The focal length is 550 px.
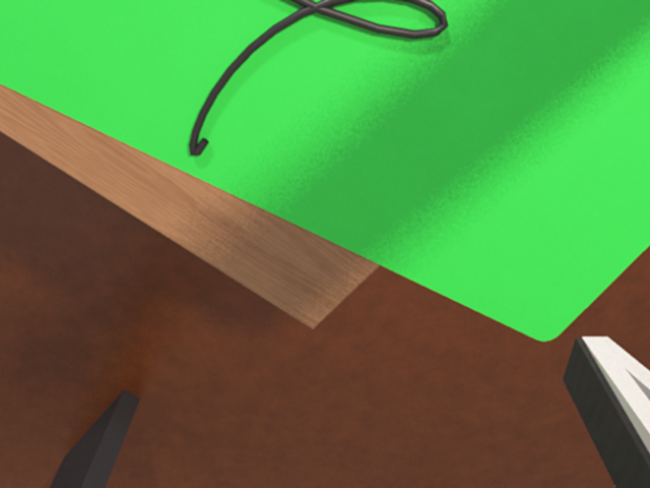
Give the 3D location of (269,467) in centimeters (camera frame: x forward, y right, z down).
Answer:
(189.5, -19.1, 77.1)

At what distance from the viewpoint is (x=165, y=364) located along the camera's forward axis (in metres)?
1.649

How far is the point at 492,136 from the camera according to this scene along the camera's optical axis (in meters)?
0.365

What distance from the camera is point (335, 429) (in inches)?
70.51

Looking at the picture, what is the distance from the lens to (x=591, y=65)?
1.113 ft

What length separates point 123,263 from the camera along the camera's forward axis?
146.1 cm

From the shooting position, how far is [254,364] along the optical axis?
1644mm

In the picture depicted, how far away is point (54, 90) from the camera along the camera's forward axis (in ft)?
1.160

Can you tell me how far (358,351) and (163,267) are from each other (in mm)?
603

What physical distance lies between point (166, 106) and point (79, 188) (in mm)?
1107

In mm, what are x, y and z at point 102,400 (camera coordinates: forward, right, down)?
(1731, -699, 490)

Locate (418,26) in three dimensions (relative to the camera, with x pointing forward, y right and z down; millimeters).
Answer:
(329, 57, -131)

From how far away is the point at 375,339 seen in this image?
5.203 feet

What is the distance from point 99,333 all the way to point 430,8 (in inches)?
59.41

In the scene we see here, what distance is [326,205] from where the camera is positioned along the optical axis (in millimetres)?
394

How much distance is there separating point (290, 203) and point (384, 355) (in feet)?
4.240
